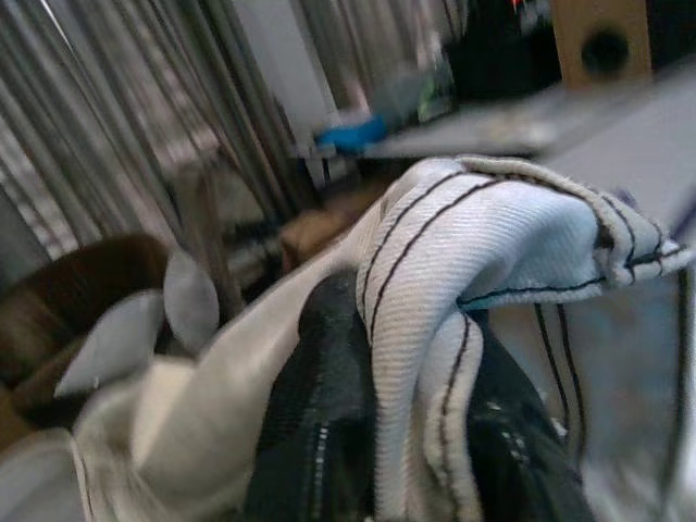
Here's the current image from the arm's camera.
<question>How far do you reckon the point at (676, 82) is from the point at (429, 197)? [centimeters] Answer in a sentence.</question>
<answer>A straight line from the point at (676, 82) to the point at (429, 197) would be 100.8 centimeters long.</answer>
<question>Say the depth of the point at (89, 349). [centimeters] Answer in a sentence.</question>
<answer>Along the camera's viewing axis, the point at (89, 349) is 103.4 centimeters out.</answer>
<question>Depth reading at the point at (471, 491)? [centimeters] Answer in a sentence.</question>
<answer>From the lens, the point at (471, 491) is about 5.7 centimeters away.</answer>
<question>what is distance of the point at (429, 197) to the camera
[centimeters] Answer in a sentence.</question>
<answer>Judging by eye, the point at (429, 197) is 7.2 centimeters from the camera.</answer>
<question>the point at (399, 243) further from lens than the point at (676, 82)
(Y/N)</question>
<answer>N</answer>
<question>Let me know how far beyond the point at (386, 374) the point at (642, 87) sits along the viewing direction. [centimeters] Answer in a sentence.</question>
<answer>Depth-wise, the point at (642, 87) exceeds the point at (386, 374) by 78.9 centimeters.</answer>
